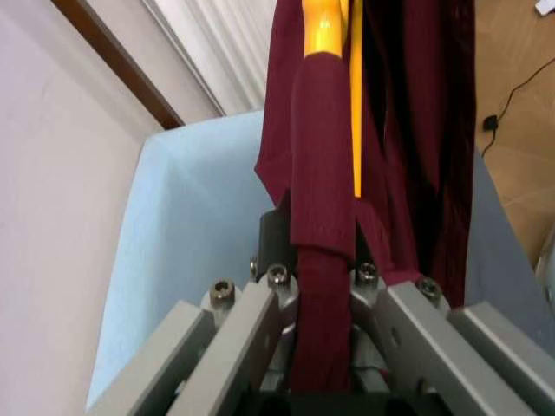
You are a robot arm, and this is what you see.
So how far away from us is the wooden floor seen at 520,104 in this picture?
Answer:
approximately 102.2 cm
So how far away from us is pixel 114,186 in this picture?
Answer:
approximately 65.3 cm
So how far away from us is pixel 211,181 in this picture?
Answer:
approximately 70.5 cm
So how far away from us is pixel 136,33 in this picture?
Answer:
approximately 88.6 cm
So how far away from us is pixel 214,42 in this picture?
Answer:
approximately 112.2 cm
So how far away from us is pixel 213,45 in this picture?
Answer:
approximately 112.6 cm
